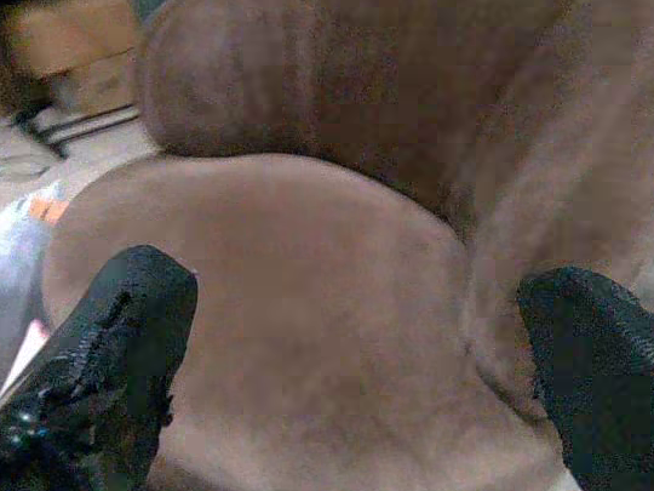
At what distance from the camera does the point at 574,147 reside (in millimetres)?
398

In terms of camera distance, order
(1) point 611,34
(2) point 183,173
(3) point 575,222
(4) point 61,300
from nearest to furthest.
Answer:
(3) point 575,222 < (1) point 611,34 < (4) point 61,300 < (2) point 183,173

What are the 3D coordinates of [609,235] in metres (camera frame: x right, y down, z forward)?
(0.206, -0.007, 0.357)

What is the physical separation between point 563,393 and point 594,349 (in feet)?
0.044

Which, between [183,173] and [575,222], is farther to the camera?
[183,173]

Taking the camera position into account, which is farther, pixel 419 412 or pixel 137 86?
pixel 137 86

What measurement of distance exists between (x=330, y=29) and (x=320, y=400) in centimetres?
58.3

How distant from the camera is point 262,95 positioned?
831mm

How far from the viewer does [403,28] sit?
2.298 ft

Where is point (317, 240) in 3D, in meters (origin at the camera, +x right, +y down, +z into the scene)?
(-0.012, -0.006, 0.623)

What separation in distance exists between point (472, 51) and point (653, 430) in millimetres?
639

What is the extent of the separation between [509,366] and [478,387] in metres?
0.051

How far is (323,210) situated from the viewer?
2.250 feet

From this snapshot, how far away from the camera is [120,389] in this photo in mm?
66

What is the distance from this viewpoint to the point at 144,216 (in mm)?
651

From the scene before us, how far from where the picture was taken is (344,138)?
80.7cm

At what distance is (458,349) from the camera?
0.507 meters

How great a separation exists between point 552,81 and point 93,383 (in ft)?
1.748

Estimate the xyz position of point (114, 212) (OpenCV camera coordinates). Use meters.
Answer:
(-0.294, -0.045, 0.671)

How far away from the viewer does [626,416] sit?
0.235ft

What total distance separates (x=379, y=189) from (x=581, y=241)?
16.54 inches

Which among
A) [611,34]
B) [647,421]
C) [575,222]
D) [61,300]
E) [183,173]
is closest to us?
[647,421]

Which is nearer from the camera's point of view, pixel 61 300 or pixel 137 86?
pixel 61 300
